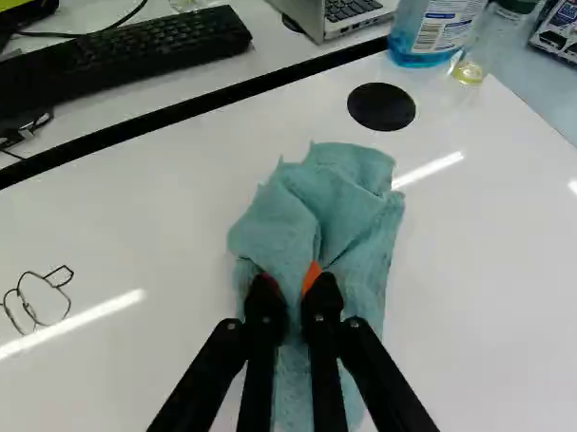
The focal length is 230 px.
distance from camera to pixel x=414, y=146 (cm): 28.3
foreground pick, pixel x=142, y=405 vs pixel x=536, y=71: pixel x=142, y=405
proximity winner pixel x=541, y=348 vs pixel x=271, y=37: pixel x=541, y=348
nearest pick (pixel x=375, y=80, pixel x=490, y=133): pixel x=490, y=133
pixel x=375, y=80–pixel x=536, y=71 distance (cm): 215.8
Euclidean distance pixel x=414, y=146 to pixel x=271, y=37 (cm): 28.5
